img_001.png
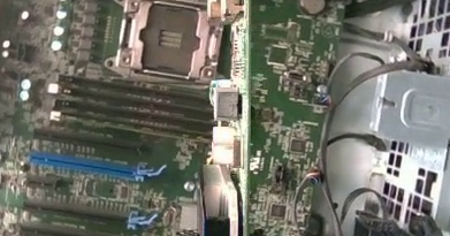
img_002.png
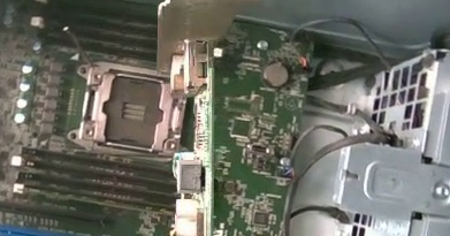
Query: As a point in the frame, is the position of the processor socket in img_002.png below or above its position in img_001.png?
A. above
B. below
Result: B
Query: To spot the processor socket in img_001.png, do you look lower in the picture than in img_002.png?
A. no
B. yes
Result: A
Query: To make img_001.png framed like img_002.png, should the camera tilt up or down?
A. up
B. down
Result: A
